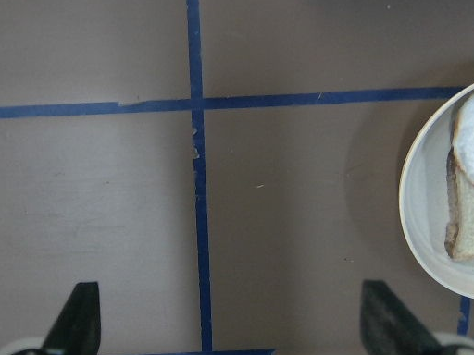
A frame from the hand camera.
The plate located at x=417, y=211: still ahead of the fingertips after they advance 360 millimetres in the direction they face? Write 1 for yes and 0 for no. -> 0
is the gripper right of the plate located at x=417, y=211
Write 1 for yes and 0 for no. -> 0
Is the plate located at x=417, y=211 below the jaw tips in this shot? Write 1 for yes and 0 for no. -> 0
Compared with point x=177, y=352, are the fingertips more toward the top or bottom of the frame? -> top
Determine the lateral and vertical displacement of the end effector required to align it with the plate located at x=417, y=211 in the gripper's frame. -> right by 178 millimetres; down by 28 millimetres
